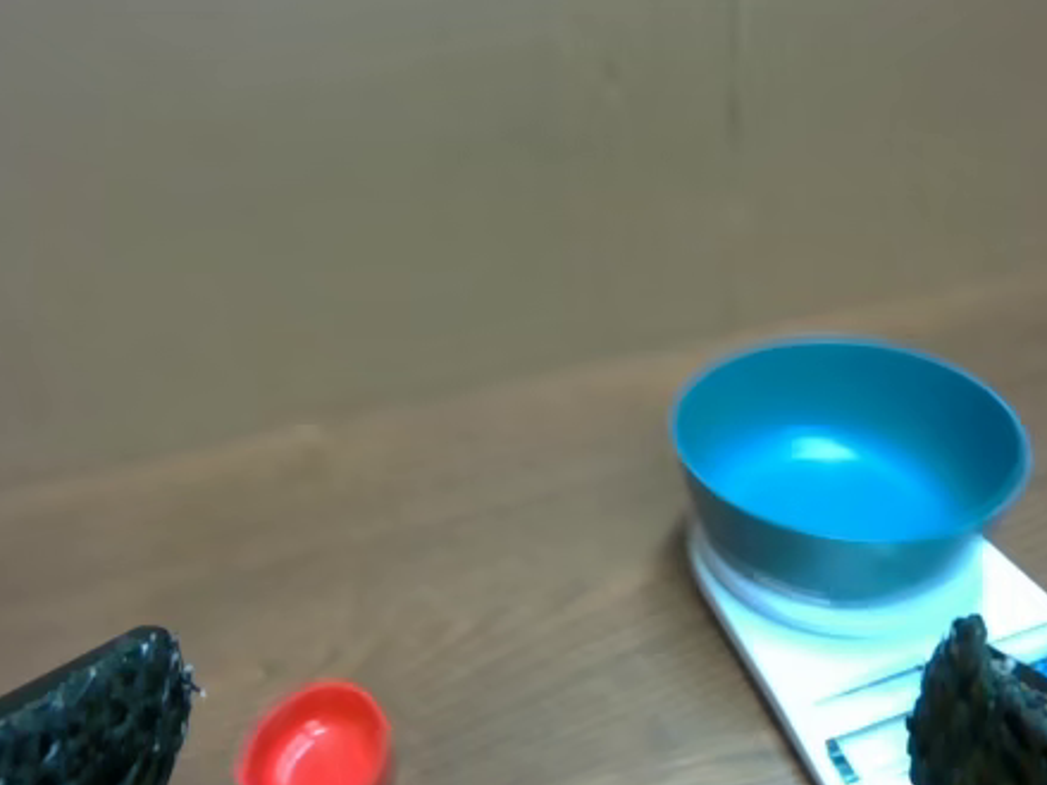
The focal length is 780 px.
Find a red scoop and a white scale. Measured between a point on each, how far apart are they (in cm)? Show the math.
Red scoop: at (311, 774), depth ≈ 35.1 cm
White scale: at (835, 659), depth ≈ 36.3 cm
Difference in the image plane ≈ 24.8 cm
Depth difference = 36.3 - 35.1 = 1.2 cm
Distance = sqrt(difference in the image plane^2 + depth difference^2) = sqrt(24.8^2 + 1.2^2) = 24.8 cm
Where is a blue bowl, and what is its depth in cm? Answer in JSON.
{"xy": [852, 447], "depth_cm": 45.4}
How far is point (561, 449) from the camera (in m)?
0.557
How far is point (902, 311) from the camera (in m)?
0.680
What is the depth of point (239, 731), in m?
0.385
